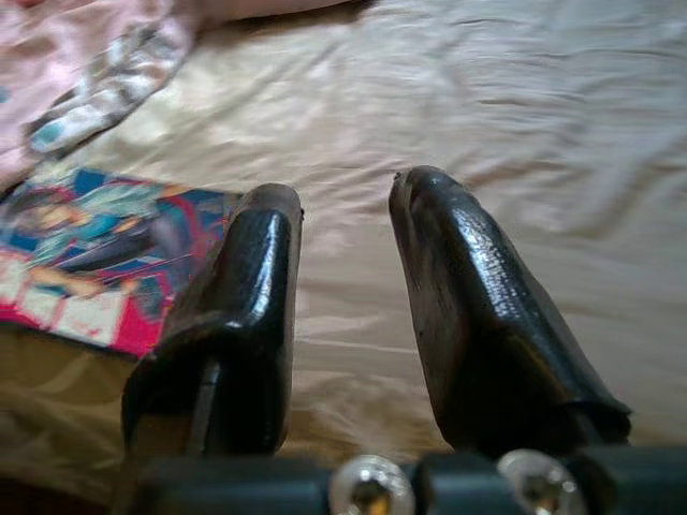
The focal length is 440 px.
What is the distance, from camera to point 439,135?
443mm

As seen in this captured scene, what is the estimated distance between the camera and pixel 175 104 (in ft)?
1.581

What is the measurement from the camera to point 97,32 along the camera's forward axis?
1.706 feet

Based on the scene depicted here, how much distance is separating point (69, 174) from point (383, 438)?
1.143 feet

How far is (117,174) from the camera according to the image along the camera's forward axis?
38.5 cm

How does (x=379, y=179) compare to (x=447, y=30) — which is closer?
(x=379, y=179)

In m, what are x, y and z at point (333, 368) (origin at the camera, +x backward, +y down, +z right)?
(-0.285, 0.075, -0.005)

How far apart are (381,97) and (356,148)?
0.101 meters

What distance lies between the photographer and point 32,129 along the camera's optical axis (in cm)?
42.1

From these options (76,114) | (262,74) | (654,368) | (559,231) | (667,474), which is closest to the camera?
(667,474)

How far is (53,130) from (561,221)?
0.481 meters

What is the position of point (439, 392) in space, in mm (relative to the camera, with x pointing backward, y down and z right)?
(-77, 25, 18)

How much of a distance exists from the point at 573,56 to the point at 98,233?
0.579 m

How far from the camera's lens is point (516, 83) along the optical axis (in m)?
0.505

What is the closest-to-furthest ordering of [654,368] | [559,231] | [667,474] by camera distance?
[667,474] < [654,368] < [559,231]

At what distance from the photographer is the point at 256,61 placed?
544mm

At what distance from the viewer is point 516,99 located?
48.3 cm

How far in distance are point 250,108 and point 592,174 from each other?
35.4cm

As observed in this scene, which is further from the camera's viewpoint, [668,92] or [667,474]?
[668,92]

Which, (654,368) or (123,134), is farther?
(123,134)

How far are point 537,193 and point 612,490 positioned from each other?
0.371m

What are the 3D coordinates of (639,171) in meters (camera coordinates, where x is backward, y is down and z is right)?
(-0.395, -0.078, 0.277)

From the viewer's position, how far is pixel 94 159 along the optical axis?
0.413 m
